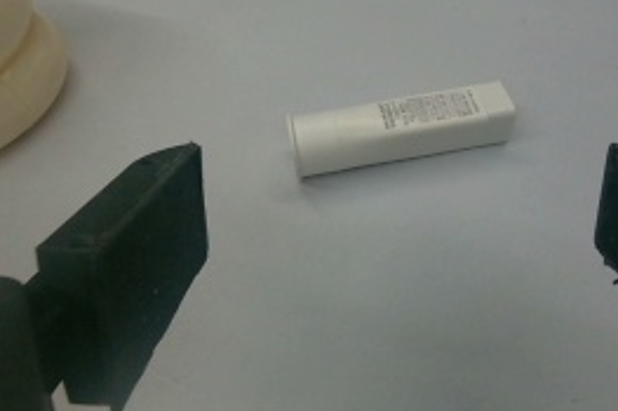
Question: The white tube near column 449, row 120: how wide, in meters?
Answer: I'd estimate 0.023 m.

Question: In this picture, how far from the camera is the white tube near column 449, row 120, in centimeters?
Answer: Approximately 19.3 cm.

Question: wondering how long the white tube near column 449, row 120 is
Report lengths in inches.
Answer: close to 3.3 in

